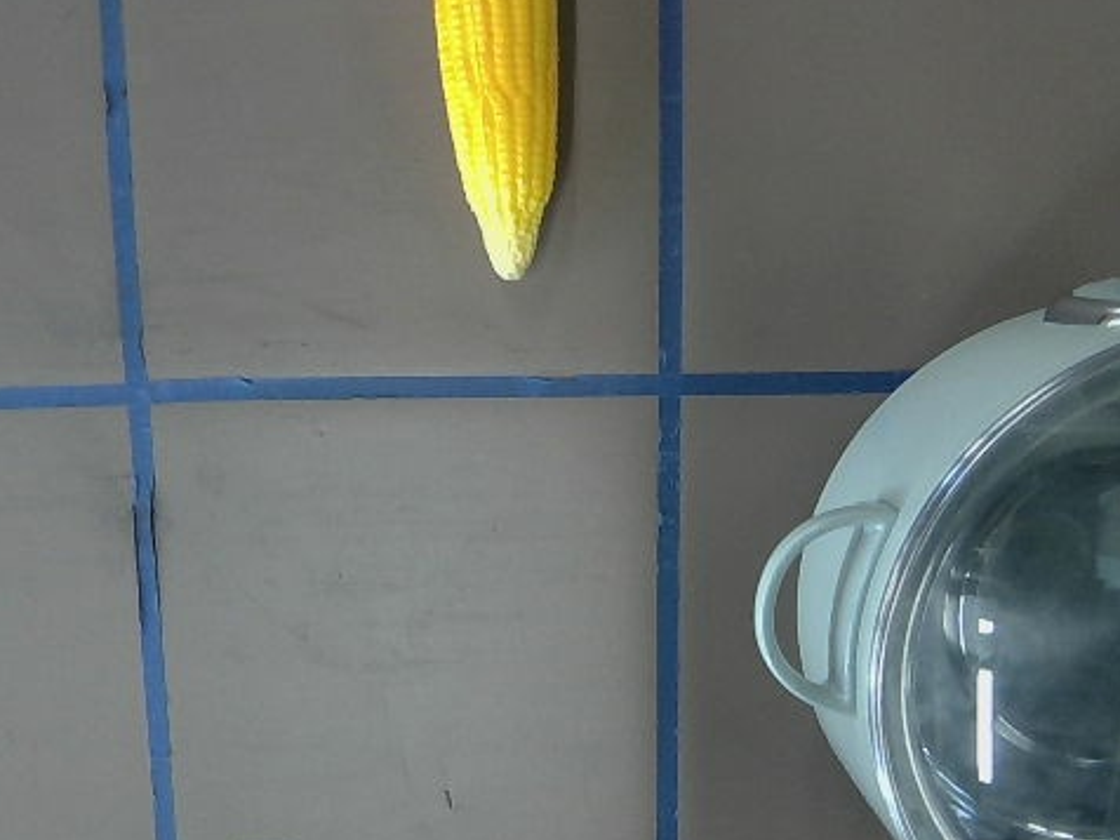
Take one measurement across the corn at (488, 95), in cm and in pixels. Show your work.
Real size ≈ 4.7 cm
Opposite edges: (443, 97), (559, 93)
Size in the image = √((559 - 443)² + (97 - 93)²) = 116 px
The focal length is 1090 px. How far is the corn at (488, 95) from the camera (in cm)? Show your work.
Depth = focal length × real size / size in the image = 1090 × 4.7 / 116 = 44.2 cm
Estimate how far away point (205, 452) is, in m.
0.49
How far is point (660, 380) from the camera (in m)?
0.48
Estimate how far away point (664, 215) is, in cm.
47.0
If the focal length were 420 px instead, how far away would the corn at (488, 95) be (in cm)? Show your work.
Depth = focal length × real size / size in the image = 420 × 4.7 / 116 = 17.0 cm
